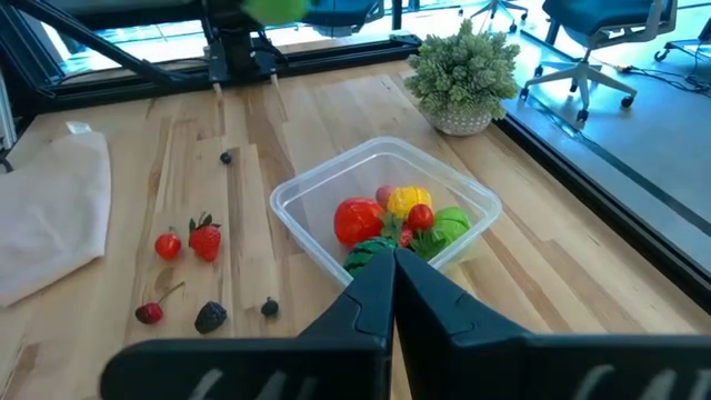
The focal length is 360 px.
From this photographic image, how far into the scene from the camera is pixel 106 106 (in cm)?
64.9

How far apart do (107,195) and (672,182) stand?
245.2cm

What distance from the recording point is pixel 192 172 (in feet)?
1.616

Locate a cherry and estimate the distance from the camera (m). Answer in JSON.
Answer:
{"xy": [149, 313], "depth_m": 0.319}

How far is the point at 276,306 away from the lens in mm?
331

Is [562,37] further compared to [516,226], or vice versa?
[562,37]

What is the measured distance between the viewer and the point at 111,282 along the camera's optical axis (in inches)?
14.21

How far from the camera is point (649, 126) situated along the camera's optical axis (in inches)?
91.27

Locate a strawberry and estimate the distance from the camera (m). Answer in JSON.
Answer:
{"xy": [204, 236], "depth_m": 0.372}

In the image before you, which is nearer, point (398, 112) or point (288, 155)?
point (288, 155)

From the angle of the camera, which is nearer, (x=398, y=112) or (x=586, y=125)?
(x=398, y=112)

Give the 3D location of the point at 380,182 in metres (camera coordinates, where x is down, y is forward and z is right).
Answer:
(-0.025, 0.474, 0.027)

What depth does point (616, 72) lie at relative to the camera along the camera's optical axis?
2.934 meters

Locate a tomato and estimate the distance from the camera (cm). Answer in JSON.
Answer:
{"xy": [168, 245], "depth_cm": 37.3}

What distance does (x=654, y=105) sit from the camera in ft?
8.287

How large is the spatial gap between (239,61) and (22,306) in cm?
49.9

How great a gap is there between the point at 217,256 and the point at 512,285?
0.302 metres

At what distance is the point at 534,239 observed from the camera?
1.278ft

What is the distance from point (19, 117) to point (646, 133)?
2910 millimetres

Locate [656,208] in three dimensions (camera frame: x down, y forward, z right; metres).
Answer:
(0.031, 1.759, 1.454)
